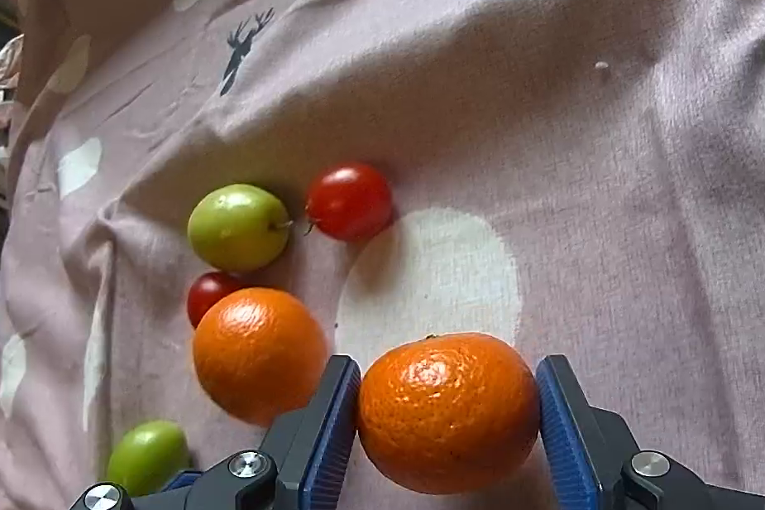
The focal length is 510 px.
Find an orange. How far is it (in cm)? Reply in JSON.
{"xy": [450, 407], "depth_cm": 9.8}
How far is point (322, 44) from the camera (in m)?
0.198
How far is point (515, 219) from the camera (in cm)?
15.6
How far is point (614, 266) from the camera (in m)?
0.135
